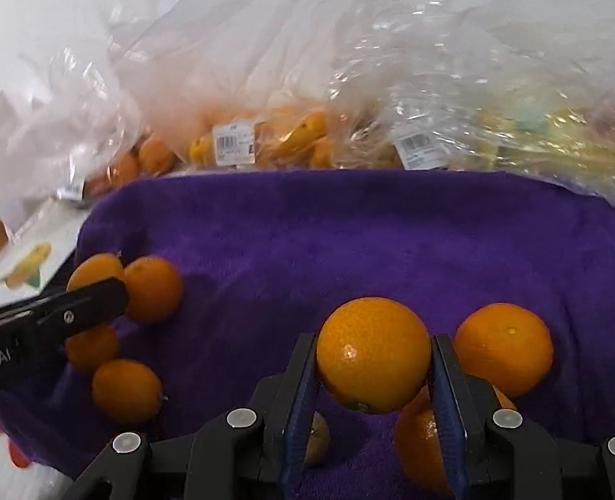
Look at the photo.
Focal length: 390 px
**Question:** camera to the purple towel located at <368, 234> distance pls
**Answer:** 23.5 cm or so.

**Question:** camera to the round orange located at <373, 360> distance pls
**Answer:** 9.8 cm or so.

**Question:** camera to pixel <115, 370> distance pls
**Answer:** 15.9 cm or so.

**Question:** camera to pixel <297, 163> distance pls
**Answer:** 30.2 cm or so.

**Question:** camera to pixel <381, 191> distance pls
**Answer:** 22.9 cm or so.

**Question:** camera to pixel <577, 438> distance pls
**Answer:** 10.8 cm or so.

